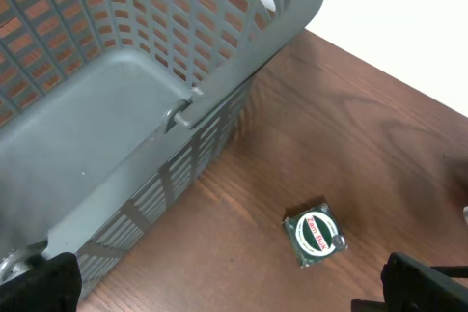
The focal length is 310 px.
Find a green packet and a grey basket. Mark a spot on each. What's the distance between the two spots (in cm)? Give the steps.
Green packet: pixel (314, 231), depth ~ 40.2 cm
Grey basket: pixel (84, 78), depth ~ 47.1 cm
Gap in the image plane ~ 39.1 cm
Depth gap = 47.1 - 40.2 = 6.9 cm
Total distance = sqrt(gap in the image plane**2 + depth gap**2) = sqrt(39.1**2 + 6.9**2) = 39.7 cm
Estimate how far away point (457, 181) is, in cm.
47.2
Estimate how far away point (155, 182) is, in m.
0.235
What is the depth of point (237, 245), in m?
0.409
